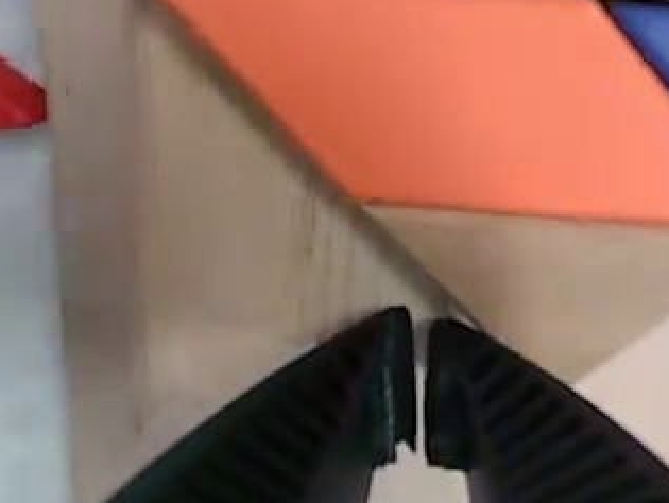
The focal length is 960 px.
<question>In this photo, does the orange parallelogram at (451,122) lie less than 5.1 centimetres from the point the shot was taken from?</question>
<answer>No.</answer>
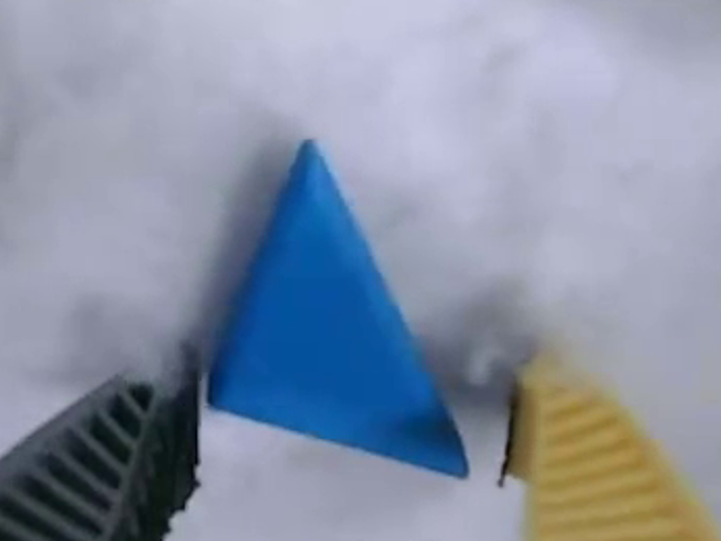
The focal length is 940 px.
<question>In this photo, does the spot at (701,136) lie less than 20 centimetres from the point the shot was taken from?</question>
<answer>Yes.</answer>
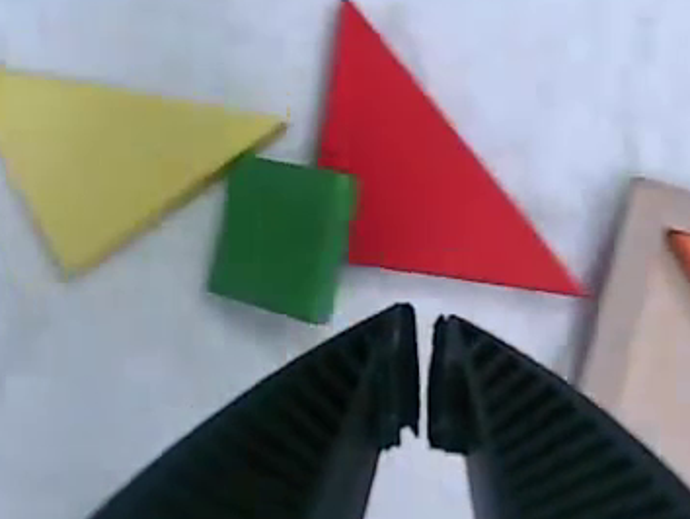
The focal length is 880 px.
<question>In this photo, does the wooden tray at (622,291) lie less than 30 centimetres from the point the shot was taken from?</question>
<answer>Yes.</answer>
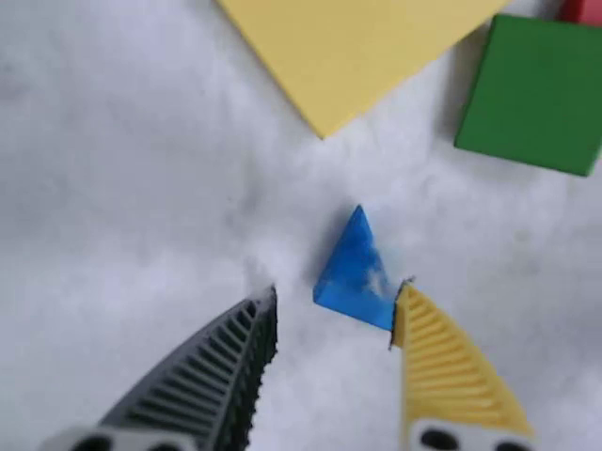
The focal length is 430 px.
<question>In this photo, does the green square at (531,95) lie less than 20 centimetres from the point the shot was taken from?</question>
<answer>Yes.</answer>
